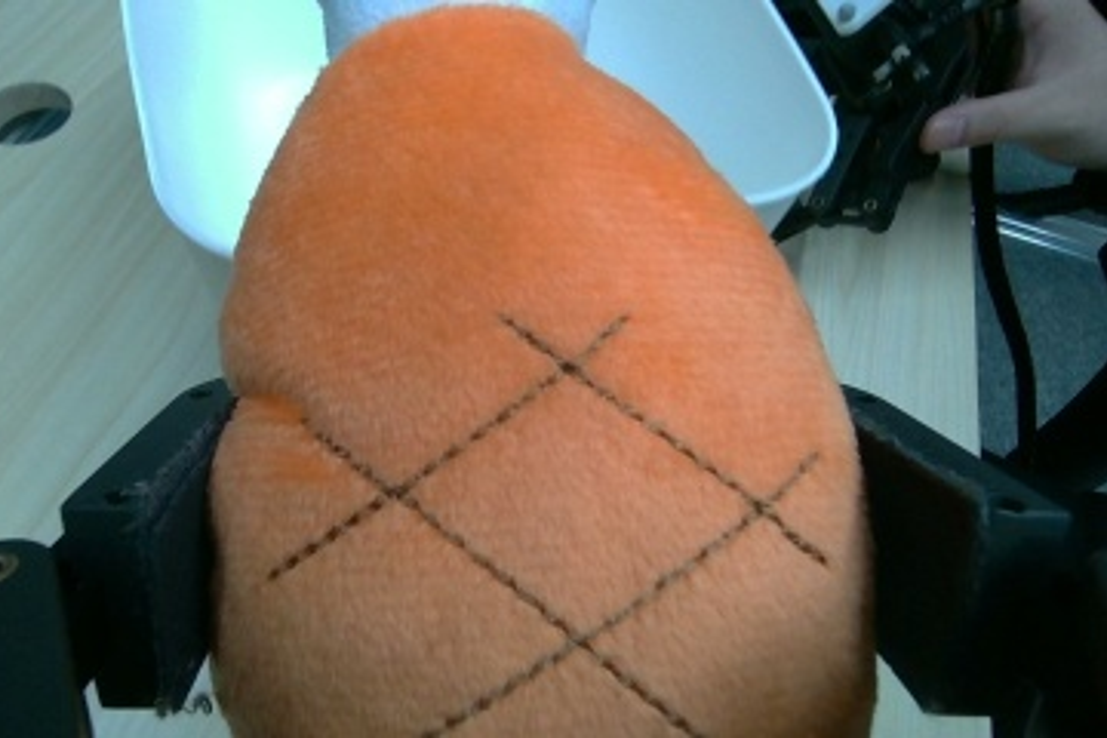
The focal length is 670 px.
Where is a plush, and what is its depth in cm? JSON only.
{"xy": [539, 527], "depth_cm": 6.1}
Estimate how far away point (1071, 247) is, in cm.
121.8
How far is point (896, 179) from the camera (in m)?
0.297
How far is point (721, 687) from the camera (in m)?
0.060
